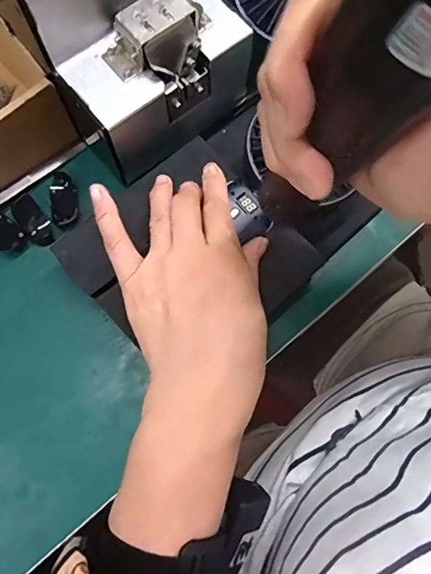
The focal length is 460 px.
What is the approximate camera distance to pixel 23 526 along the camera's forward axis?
11.66 inches

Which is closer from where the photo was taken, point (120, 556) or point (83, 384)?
point (120, 556)

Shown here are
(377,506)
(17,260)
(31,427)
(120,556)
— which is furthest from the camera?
(17,260)

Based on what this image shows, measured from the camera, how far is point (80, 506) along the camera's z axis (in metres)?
0.299

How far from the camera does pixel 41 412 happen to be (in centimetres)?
31.7

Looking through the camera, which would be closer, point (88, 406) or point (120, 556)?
point (120, 556)

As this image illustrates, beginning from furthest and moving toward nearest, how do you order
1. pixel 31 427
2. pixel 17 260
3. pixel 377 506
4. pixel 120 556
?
pixel 17 260 > pixel 31 427 > pixel 377 506 > pixel 120 556

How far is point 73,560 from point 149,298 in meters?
0.135

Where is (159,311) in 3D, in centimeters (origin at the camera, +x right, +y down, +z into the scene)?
(-3.1, 1.3, 25.3)

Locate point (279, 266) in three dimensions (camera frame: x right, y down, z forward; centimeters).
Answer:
(4.5, -1.5, 32.0)

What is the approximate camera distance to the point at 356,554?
0.731ft

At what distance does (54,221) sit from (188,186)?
111mm

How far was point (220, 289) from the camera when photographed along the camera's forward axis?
0.249 m

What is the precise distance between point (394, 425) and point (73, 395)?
22.1 centimetres

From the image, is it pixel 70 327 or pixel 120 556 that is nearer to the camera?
pixel 120 556

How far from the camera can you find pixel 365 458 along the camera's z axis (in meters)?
0.299

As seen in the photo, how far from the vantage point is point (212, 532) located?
231 mm

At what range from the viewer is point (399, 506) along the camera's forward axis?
239 millimetres

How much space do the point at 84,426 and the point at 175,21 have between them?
0.884 feet

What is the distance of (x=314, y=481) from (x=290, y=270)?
15.1 cm

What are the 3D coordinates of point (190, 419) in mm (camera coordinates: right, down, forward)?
(-13, 69, 238)

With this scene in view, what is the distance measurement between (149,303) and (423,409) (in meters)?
0.192

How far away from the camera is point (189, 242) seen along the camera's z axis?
0.881 feet
